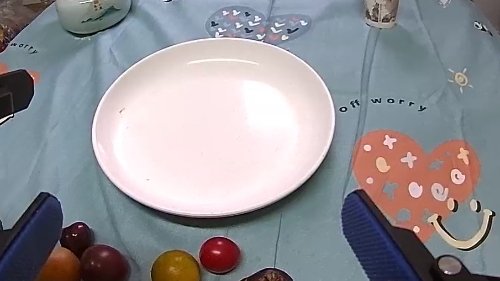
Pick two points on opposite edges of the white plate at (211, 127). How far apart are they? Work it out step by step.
Actual size ≈ 24.9 cm
Edge pixels: (92, 128), (333, 128)
Size in the image = 333 - 92 = 241 px
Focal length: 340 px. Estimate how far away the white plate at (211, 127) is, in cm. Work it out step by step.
Distance = focal length × actual size / size in the image = 340 × 24.9 / 241 = 35.1 cm
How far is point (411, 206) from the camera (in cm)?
26.5
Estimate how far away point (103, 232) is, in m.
0.286
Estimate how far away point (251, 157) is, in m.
0.331
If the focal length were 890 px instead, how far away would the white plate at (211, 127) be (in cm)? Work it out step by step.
Distance = focal length × actual size / size in the image = 890 × 24.9 / 241 = 92.0 cm
